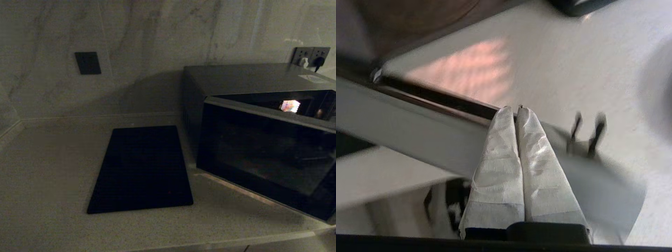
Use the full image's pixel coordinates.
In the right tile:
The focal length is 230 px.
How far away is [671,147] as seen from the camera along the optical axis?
0.391 m

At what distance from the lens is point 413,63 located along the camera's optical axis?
0.425m

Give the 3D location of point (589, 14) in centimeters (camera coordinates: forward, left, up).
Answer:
(38.5, -14.2, 18.7)

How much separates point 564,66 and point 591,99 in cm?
7.2

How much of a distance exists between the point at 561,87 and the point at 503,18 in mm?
161

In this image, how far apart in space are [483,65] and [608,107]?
0.230 meters

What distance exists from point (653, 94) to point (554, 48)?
182 mm

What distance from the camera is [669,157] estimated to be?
1.287 feet

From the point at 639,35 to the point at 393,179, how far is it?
52.0 centimetres

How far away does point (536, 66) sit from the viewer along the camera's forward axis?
15.77 inches

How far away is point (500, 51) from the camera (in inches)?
15.99

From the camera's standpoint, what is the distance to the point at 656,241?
1.322 feet

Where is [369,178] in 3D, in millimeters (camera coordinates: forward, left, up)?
(457, 283, -109)

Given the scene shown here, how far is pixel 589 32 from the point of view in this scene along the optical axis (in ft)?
1.268

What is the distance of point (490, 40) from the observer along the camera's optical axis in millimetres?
407

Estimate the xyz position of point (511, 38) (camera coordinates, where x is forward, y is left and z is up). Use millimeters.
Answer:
(402, -13, 154)

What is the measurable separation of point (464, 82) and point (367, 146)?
9.54 inches

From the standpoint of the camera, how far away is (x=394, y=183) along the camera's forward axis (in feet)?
1.477
